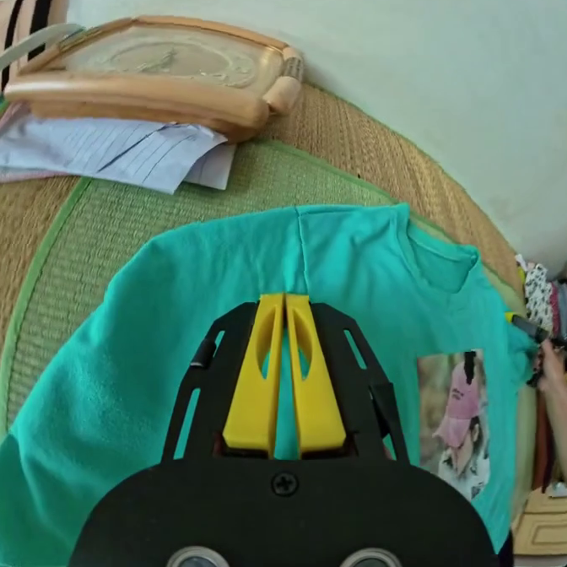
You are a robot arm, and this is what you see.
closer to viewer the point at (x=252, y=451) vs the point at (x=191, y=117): point at (x=252, y=451)
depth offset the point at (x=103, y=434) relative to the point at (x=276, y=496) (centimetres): 8.0
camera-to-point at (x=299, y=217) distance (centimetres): 28.1
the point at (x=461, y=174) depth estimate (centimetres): 65.4
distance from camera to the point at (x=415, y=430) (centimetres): 24.8
